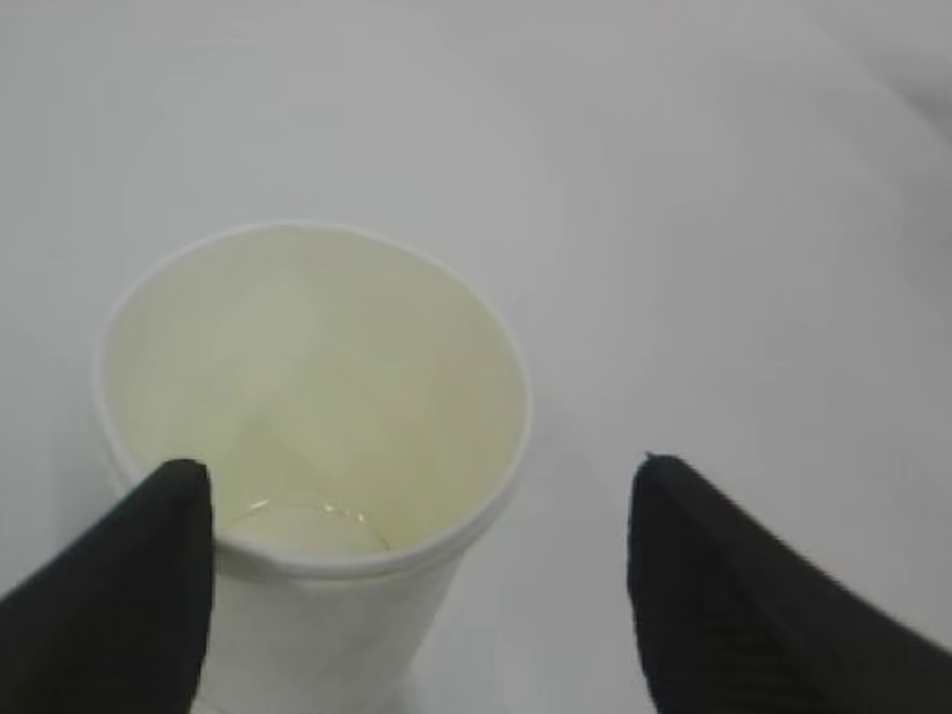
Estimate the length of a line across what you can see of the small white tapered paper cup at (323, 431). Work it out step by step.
Actual span ~ 9.6 cm
Edge pixels: (263, 227), (400, 690)
Span in pixels = sqrt((400 - 263)**2 + (690 - 227)**2) = 483 px
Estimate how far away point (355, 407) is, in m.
0.19
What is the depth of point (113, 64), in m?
0.38
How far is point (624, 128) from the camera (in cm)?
38.6
